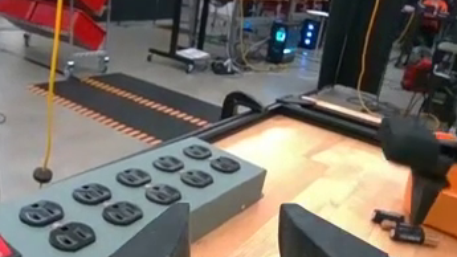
Starting from the current fingertip position, how should the arm move in the gripper frame to reach the grey power strip @ (56, 249)? left 114 mm, down 115 mm and forward 164 mm
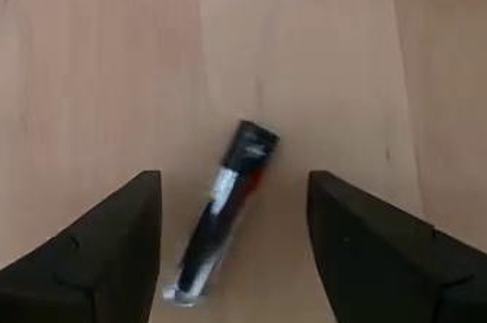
Starting from the current fingertip position, how should the arm move in the gripper frame to reach the small dark battery @ (251, 147)? right 1 mm, up 12 mm and back 2 mm
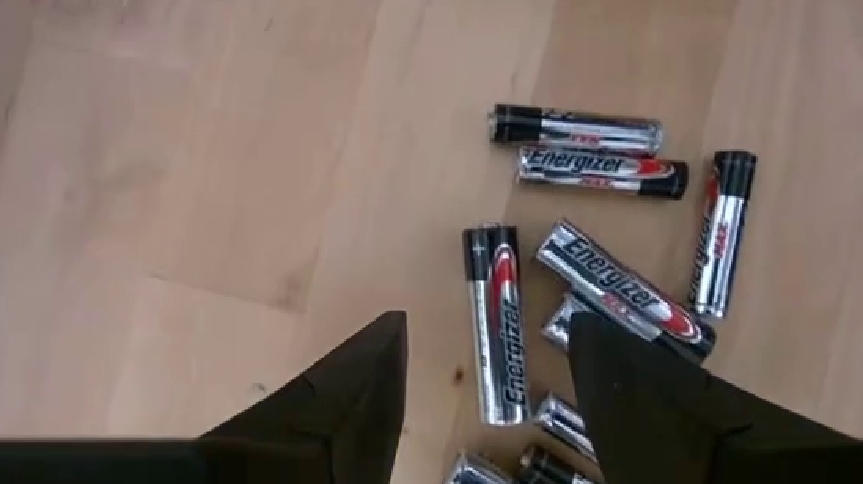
Starting from the current fingertip position, how should the arm move in the gripper frame to reach the dark battery @ (521, 123)? right 7 mm, up 40 mm and forward 34 mm
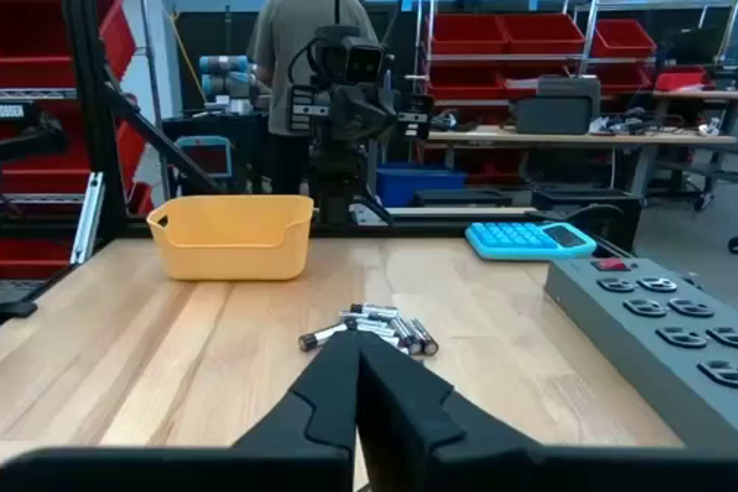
Starting from the current fingertip position, how should the arm move in the gripper frame to reach the grey power strip @ (690, 352)? right 275 mm, down 129 mm and forward 213 mm
